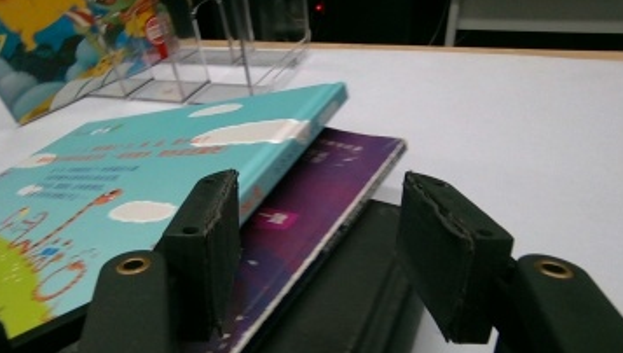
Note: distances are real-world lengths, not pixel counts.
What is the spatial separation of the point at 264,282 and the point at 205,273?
68 millimetres

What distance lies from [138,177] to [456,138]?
218mm

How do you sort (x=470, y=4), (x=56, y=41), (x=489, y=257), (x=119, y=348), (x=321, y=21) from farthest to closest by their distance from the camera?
1. (x=321, y=21)
2. (x=470, y=4)
3. (x=56, y=41)
4. (x=489, y=257)
5. (x=119, y=348)

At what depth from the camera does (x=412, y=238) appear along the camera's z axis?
3.79 inches

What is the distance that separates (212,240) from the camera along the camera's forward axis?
0.075 metres

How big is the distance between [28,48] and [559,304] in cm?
46.6

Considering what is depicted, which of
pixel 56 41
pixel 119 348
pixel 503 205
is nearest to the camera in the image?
pixel 119 348

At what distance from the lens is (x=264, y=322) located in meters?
0.124

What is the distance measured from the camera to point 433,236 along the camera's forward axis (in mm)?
86

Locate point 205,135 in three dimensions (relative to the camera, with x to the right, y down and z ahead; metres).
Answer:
(-0.057, -0.022, 0.200)

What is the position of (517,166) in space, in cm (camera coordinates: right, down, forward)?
(13.2, -0.6, 25.2)

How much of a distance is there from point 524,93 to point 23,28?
1.532ft

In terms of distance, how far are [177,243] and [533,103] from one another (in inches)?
12.76

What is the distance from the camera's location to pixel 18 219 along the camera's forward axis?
18.3 cm

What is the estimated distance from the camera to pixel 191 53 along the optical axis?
37.9 cm

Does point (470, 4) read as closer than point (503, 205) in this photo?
No

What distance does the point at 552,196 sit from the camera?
0.227 m

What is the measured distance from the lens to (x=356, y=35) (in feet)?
6.273

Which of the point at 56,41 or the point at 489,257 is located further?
the point at 56,41

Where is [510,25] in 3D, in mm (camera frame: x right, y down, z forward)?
(821, -624, 1636)

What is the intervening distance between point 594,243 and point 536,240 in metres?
0.026

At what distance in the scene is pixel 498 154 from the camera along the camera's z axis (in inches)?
10.41
